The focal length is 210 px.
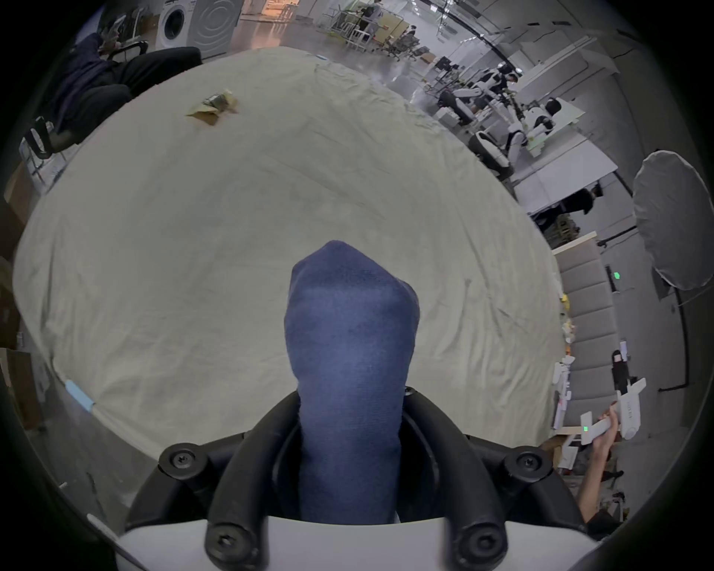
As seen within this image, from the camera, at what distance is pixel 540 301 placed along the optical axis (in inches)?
21.76

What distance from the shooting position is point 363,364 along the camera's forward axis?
6.8 centimetres

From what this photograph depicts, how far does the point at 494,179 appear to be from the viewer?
686 mm

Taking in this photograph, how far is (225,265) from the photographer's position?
168 mm

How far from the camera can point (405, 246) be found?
279 millimetres

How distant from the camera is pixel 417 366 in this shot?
23.0 cm

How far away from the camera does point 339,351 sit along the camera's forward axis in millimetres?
69

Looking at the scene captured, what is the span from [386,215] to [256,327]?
0.22 metres

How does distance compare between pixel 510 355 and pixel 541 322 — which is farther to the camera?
pixel 541 322

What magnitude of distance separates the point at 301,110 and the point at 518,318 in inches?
24.68

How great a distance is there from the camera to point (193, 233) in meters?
0.16

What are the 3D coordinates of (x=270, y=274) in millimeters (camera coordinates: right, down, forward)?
(-80, -11, 186)

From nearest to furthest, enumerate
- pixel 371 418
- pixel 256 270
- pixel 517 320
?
pixel 371 418 < pixel 256 270 < pixel 517 320

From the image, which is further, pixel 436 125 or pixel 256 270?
pixel 436 125

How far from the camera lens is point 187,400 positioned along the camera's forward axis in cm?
12.0

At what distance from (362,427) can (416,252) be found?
0.26m

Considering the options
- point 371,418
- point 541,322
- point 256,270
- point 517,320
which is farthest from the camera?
point 541,322

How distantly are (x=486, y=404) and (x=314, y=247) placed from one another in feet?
1.16

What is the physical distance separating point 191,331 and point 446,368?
287mm

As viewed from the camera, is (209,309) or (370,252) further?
(370,252)

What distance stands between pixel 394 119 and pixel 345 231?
1.347 ft

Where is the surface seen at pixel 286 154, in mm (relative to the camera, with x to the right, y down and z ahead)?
(-94, -176, 235)

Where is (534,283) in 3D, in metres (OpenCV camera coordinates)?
(0.596, -0.010, 0.553)
